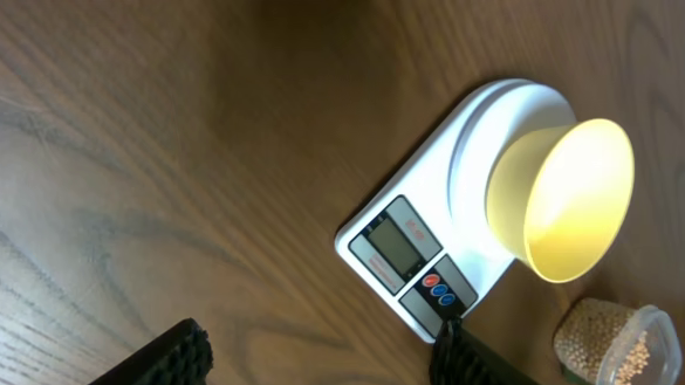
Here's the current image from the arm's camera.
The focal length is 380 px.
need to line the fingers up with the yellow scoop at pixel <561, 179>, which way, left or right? right
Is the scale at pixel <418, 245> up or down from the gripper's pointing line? down
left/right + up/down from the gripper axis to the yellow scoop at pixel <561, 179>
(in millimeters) right: 191mm / down: 39mm
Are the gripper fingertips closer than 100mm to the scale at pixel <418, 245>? no
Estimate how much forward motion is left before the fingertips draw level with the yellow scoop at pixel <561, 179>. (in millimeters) 213mm
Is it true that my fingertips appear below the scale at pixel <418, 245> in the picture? yes
